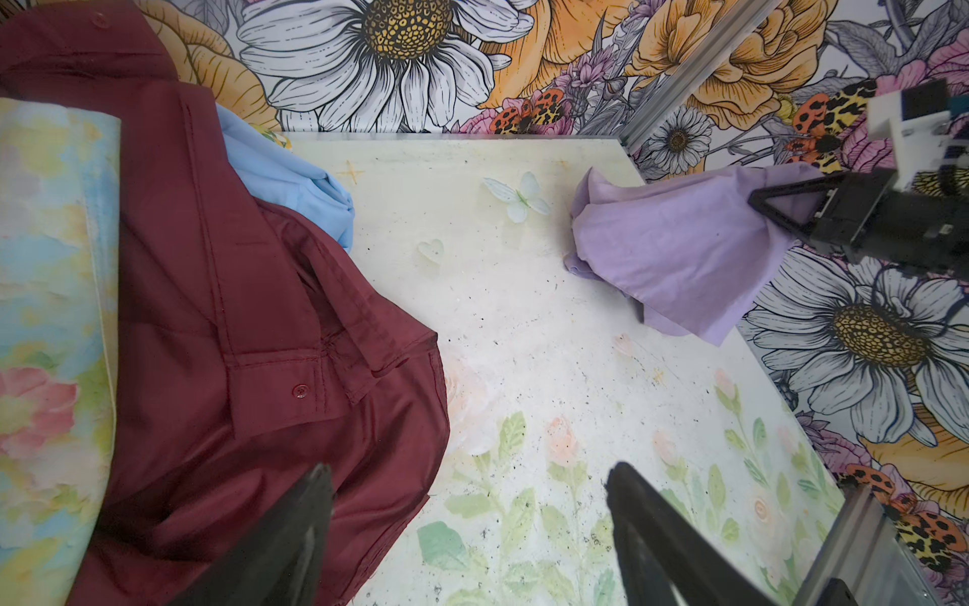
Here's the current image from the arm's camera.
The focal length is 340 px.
The lavender cloth at column 674, row 238 is on the left or the right of the end effector? Right.
Determine how far the end effector tips are from the maroon cloth at column 277, row 371. Roughly 0.218 metres.
Estimate how much forward motion is left before the fingertips draw even with the lavender cloth at column 674, row 238. Roughly 0.353 metres.
